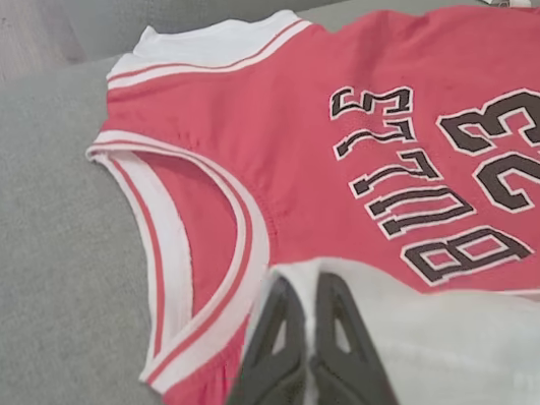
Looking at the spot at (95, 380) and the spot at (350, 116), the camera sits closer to the spot at (95, 380).
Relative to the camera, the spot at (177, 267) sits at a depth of 25.0cm.
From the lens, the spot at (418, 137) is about 31.2cm away.
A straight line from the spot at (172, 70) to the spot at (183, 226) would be 13.0cm long.
